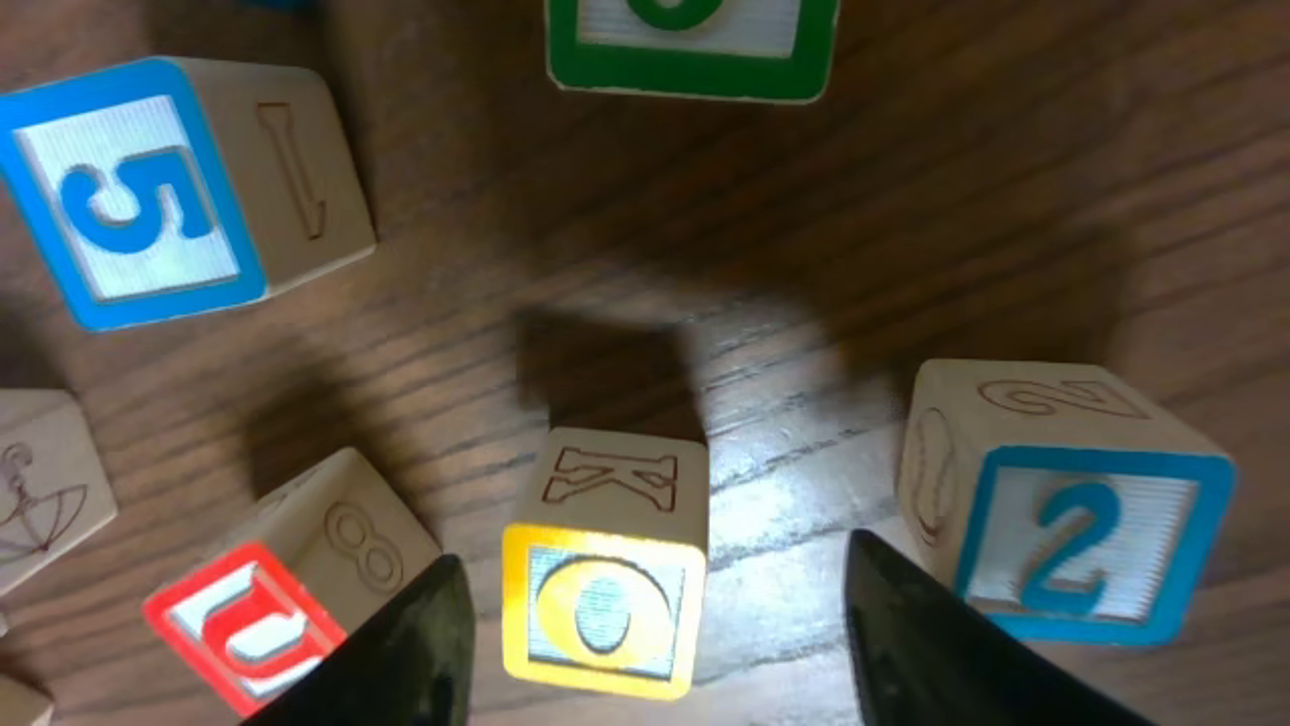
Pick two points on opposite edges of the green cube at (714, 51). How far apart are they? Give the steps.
Physical size: about 3.0 cm
Endpoints: (549, 51), (831, 51)
Size in the image = 831 - 549 = 282 px
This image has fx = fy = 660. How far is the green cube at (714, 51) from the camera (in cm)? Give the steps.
Depth = focal length * physical size / size in the image = 660 * 3.0 / 282 = 7.0 cm
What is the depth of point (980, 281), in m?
0.104
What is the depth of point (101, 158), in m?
0.080
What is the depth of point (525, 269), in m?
0.111
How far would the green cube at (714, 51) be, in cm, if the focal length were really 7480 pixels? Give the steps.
Depth = focal length * physical size / size in the image = 7480 * 3.0 / 282 = 79.6 cm
